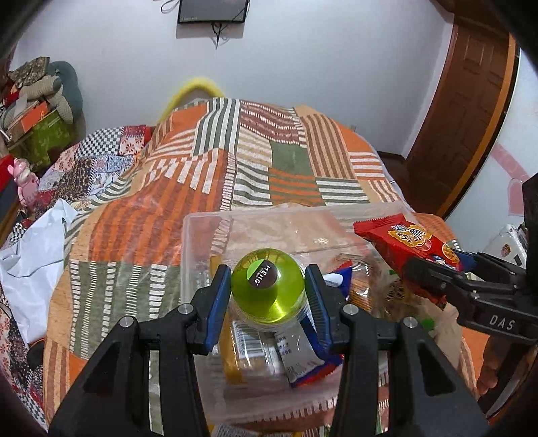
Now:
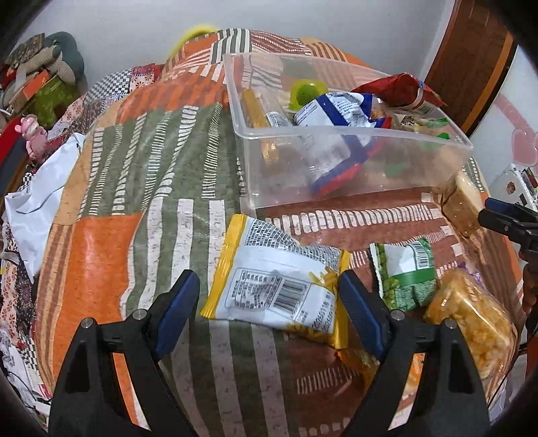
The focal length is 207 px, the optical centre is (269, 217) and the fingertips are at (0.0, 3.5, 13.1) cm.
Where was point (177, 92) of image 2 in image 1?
[145, 234]
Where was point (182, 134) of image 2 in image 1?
[153, 303]
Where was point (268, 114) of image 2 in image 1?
[234, 321]
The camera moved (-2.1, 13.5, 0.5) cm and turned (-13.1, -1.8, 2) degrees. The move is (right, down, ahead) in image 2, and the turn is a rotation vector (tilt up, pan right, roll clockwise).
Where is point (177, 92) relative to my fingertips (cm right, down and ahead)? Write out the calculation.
Match in image 1: (145, 234)
Lens distortion: too large to triangulate
Depth ≈ 21.0 cm
Right of the camera ≈ -11.7 cm
Down from the camera ≈ -15.8 cm
Offset = (right, down, depth) - fingertips = (-11.7, -15.8, 21.0) - (0.0, 3.5, 13.1) = (-11.7, -19.3, 7.9) cm
Is that point where the fingertips would close? no
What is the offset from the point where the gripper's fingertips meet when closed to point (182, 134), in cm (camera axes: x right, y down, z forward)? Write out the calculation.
Match in image 1: (153, 303)
Lens distortion: too large to triangulate
Depth ≈ 18.2 cm
Right of the camera ≈ -8.7 cm
Down from the camera ≈ -8.3 cm
Offset = (right, down, depth) - fingertips = (-8.7, -8.3, 18.2) - (0.0, 3.5, 13.1) = (-8.7, -11.8, 5.1) cm
Is that point where the fingertips would close? no
